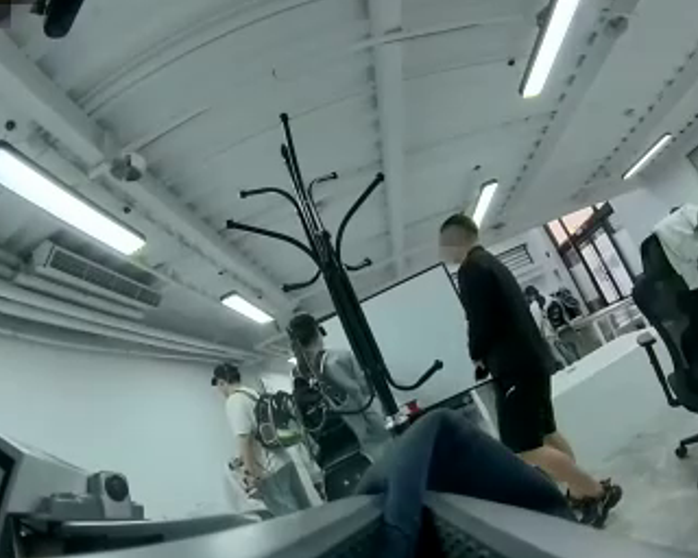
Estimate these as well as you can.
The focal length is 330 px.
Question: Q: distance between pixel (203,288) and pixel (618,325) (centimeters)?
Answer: 578.7 cm

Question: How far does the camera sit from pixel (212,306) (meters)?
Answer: 4.197 m

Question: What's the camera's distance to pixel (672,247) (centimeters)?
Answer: 90.9 cm

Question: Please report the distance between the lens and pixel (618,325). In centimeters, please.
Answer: 395.8 cm

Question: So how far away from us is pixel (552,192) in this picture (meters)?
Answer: 4.419 m

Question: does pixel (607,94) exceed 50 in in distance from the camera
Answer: Yes

